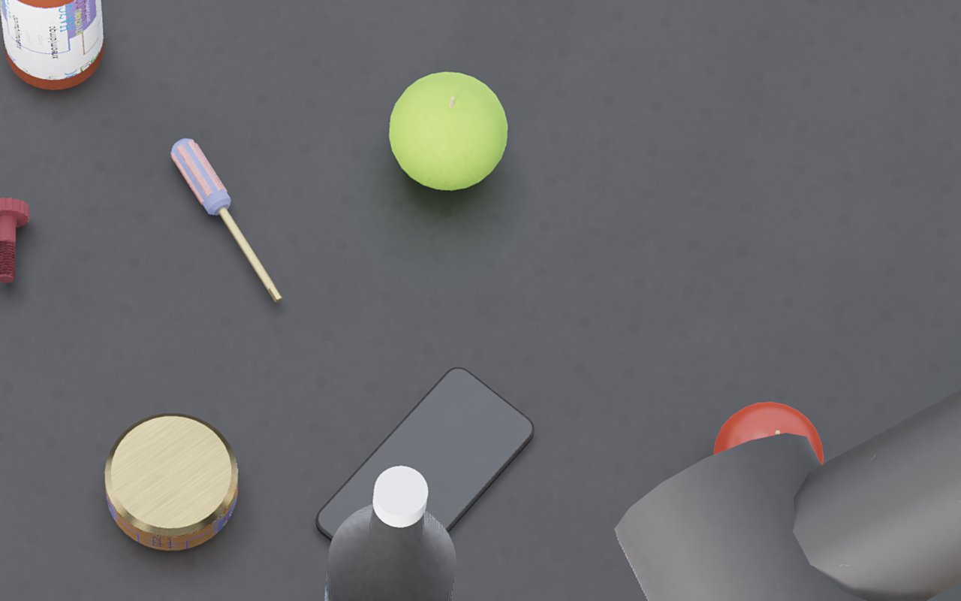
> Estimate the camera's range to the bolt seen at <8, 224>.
7.5 feet.
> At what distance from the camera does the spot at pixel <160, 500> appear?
7.2 feet.
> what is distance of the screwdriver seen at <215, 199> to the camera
7.6 feet.
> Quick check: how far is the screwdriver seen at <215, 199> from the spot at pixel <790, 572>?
2.7 feet.
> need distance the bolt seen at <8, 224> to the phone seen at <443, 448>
1.1 feet.
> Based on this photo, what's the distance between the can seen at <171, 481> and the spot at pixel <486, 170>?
1.0 feet.
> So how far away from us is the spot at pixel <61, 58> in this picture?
7.6 feet.
